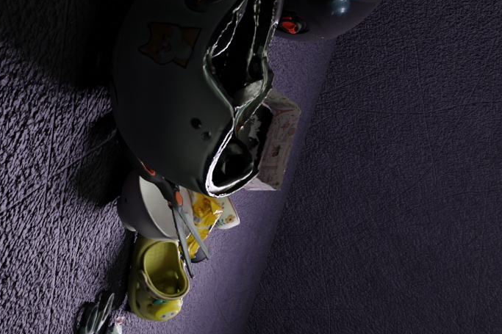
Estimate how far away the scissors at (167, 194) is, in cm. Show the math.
Edge pixels: (120, 136), (194, 277)
Real size across the line of sight ≈ 19.7 cm
Apparent size = √((194 − 120)² + (277 − 136)²) = 159 px
Focal length ≈ 670 px
Distance = focal length × real size / apparent size = 670 × 19.7 / 159 = 83.0 cm
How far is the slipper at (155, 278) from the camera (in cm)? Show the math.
Edge pixels: (158, 240), (158, 321)
Real size across the line of sight ≈ 12.5 cm
Apparent size = 321 − 240 = 81 px
Distance = focal length × real size / apparent size = 670 × 12.5 / 81 = 103.4 cm
